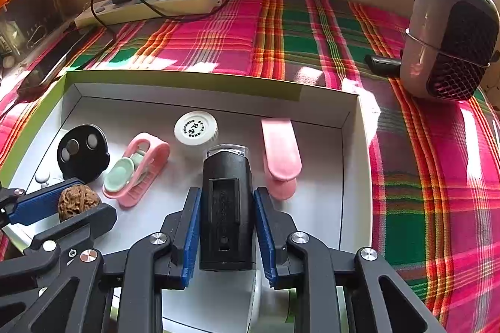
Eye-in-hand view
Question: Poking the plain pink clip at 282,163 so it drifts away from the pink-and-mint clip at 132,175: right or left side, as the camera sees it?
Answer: Left

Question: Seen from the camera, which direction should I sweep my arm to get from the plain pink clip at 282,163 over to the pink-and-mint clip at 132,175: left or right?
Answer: Left

